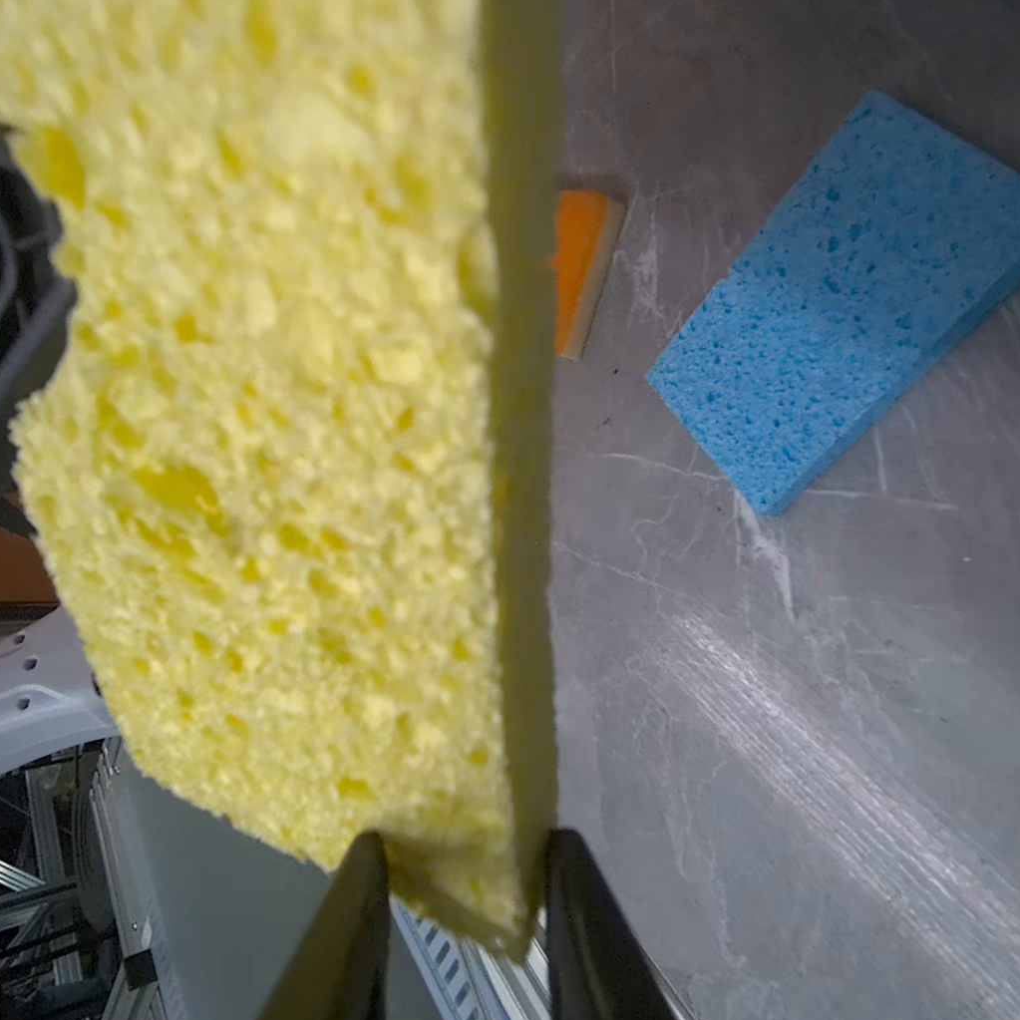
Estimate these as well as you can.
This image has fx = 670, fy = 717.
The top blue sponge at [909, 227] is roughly 7.7 centimeters across.
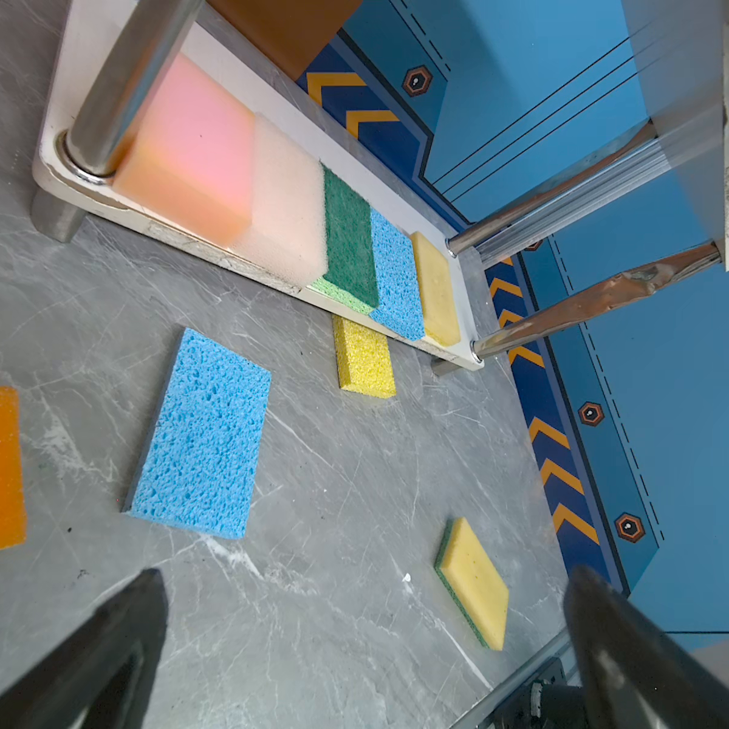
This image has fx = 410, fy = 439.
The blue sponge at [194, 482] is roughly 7.2 centimeters across.
